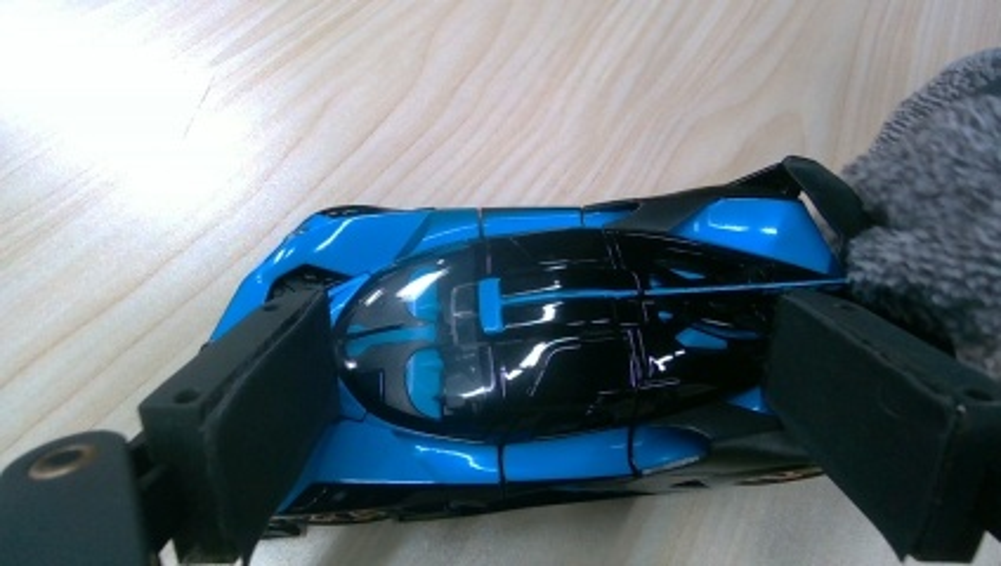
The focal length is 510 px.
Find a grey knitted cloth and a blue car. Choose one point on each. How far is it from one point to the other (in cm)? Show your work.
Grey knitted cloth: pixel (926, 175), depth ≈ 10.4 cm
Blue car: pixel (551, 345), depth ≈ 9.6 cm
Offset in the image plane ≈ 8.5 cm
Depth offset = 10.4 - 9.6 = 0.8 cm
Total distance = sqrt(offset in the image plane^2 + depth offset^2) = sqrt(8.5^2 + 0.8^2) = 8.5 cm
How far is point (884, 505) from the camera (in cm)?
6.5
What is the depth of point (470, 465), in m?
0.093
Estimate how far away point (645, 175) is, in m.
0.163
